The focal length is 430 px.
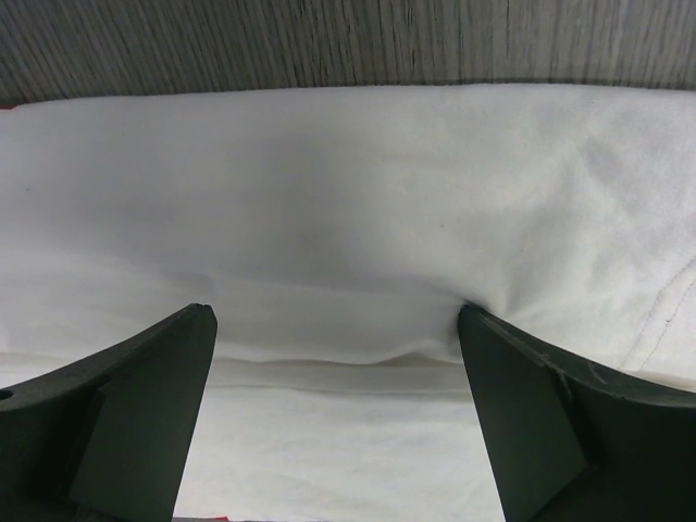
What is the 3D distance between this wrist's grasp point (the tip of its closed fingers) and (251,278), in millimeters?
33

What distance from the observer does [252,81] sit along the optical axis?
4.51 inches

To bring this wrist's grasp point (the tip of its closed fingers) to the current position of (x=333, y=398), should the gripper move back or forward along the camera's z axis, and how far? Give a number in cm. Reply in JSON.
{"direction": "forward", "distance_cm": 2.6}

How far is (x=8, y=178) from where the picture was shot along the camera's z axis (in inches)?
5.55

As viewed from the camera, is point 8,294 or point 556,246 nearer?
point 556,246

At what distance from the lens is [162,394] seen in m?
0.10

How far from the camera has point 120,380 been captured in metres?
0.09

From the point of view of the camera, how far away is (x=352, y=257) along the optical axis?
14.0 centimetres

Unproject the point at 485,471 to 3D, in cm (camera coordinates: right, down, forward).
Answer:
(6.2, 9.5, 19.3)

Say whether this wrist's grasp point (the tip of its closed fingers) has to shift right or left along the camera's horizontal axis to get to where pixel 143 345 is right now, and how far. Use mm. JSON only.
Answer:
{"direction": "left", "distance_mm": 47}

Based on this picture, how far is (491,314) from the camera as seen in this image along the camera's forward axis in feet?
0.44

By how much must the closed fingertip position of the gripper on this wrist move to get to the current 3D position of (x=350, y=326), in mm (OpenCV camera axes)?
(4, 5, 5)

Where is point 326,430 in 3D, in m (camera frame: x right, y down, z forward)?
(-0.010, 0.074, 0.189)

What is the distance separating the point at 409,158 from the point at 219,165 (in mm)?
58

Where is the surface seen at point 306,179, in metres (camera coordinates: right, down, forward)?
(-0.013, -0.025, 0.129)

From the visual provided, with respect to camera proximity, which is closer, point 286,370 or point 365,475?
point 286,370

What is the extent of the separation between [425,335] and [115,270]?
11.2 cm

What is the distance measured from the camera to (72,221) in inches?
5.55

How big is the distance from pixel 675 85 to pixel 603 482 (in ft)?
0.30

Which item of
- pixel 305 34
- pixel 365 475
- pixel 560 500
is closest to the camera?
pixel 560 500

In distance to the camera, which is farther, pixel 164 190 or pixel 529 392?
pixel 164 190

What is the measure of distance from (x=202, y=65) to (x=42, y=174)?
2.78 inches

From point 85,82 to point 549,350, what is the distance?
145mm

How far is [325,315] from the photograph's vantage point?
0.501ft

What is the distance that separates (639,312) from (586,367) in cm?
5.7

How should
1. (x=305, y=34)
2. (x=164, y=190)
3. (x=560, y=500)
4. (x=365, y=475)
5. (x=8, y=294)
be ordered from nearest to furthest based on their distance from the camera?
(x=560, y=500)
(x=305, y=34)
(x=164, y=190)
(x=8, y=294)
(x=365, y=475)

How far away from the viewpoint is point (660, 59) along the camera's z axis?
3.89 inches
